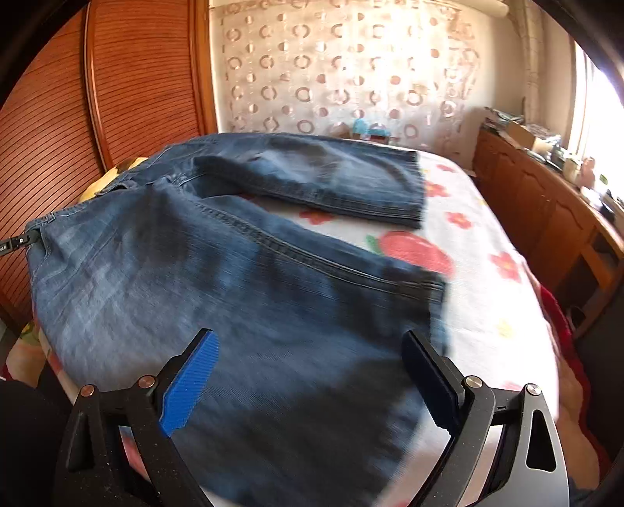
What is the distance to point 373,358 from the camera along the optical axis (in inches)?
4.81

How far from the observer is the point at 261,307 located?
145mm

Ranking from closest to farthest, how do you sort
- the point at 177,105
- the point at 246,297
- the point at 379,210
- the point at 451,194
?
1. the point at 246,297
2. the point at 379,210
3. the point at 451,194
4. the point at 177,105

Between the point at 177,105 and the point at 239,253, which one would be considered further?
the point at 177,105

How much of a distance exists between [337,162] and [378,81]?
71.86 inches

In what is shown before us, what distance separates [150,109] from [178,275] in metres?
1.126

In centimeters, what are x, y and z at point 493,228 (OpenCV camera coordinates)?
(23.1, -4.8, 23.9)

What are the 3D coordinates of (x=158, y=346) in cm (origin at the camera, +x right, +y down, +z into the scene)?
(-9.1, 4.8, 12.1)

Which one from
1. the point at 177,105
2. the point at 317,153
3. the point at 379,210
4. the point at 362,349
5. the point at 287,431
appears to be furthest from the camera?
the point at 177,105

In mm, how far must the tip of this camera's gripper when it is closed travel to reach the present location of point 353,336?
25

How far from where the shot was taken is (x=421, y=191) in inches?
10.86

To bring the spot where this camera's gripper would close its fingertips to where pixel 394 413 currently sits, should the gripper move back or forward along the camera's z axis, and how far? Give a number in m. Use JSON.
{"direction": "back", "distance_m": 0.030}

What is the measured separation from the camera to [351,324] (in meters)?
0.136

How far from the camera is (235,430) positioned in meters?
0.093

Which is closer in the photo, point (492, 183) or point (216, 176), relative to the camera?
point (216, 176)

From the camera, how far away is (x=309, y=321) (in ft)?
0.457

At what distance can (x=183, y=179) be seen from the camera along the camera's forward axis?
24.4 centimetres

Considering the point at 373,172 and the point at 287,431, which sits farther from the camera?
the point at 373,172

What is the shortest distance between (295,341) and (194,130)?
141.2 centimetres

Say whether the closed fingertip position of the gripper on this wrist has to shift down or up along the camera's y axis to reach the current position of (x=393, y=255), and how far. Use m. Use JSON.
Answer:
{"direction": "up", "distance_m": 0.047}

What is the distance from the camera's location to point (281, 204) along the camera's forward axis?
25.4 centimetres

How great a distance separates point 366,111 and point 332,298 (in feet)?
6.710

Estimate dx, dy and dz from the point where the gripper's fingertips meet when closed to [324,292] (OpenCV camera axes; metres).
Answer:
(0.008, -0.022, 0.015)

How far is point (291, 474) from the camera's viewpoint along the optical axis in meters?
0.079

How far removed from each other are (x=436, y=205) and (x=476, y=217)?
5.9 centimetres

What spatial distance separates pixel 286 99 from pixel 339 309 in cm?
215.5

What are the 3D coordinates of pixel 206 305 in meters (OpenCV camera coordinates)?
(-0.066, 0.024, 0.145)
